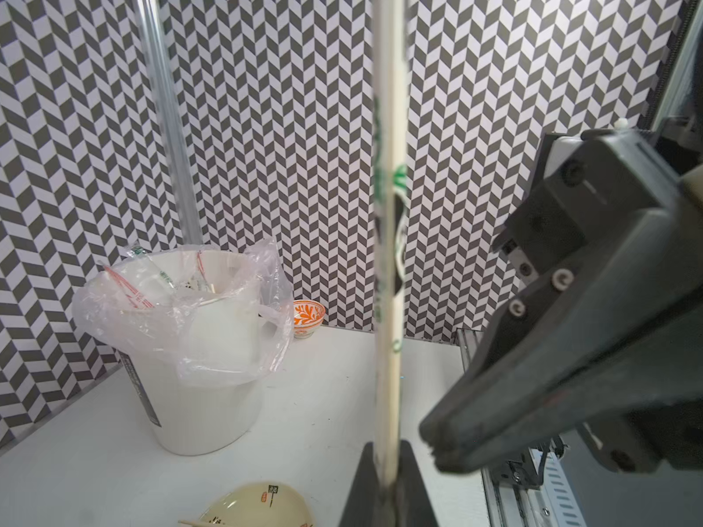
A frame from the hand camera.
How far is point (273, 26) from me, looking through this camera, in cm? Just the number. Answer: 60.4
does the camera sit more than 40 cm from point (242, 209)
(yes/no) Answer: Yes.
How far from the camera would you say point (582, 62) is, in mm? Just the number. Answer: 519
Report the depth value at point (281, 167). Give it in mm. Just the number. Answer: 696
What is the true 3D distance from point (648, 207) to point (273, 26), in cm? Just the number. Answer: 70.3
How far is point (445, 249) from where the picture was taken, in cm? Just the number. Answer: 67.8
